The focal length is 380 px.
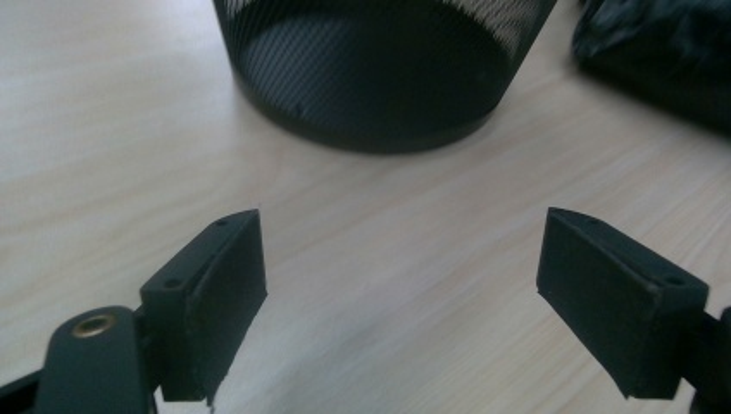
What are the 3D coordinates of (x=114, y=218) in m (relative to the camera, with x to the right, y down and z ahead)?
(-0.120, 0.005, 0.178)

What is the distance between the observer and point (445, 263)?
7.28 inches

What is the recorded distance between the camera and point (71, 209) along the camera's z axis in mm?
178

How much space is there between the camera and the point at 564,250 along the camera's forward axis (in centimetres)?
7.9

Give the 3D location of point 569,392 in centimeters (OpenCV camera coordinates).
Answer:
(8.5, 7.7, 15.4)

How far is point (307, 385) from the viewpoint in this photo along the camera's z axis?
14.5cm

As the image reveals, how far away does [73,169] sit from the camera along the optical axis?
191 millimetres

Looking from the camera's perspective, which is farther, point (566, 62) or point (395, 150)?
point (566, 62)

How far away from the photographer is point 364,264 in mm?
179

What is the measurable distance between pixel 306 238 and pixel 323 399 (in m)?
0.072

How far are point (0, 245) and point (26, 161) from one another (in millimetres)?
51

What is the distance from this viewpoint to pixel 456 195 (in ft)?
0.692

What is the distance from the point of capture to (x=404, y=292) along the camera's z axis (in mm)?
173

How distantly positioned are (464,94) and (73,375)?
20.3 centimetres

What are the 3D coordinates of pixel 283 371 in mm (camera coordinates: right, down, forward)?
(-33, 65, 147)

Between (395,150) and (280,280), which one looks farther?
(395,150)

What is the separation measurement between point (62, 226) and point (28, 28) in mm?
179

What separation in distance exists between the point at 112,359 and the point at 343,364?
11.0cm

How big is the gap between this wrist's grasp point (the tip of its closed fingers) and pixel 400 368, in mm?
71

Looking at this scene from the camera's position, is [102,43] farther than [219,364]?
Yes

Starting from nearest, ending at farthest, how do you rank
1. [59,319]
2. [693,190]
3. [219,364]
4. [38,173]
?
[219,364] < [59,319] < [38,173] < [693,190]

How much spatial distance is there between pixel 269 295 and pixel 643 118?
0.291 metres

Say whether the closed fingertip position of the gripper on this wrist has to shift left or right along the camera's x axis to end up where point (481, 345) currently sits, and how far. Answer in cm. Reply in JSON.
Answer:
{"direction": "right", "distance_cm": 4.1}

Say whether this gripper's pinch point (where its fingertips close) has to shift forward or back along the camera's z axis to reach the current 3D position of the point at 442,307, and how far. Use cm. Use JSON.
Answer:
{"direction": "forward", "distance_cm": 5.7}

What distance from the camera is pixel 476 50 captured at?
19.0cm

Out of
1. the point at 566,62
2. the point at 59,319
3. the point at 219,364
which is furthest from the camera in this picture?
the point at 566,62

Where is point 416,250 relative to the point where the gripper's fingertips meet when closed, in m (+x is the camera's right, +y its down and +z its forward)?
(0.016, 0.014, 0.073)
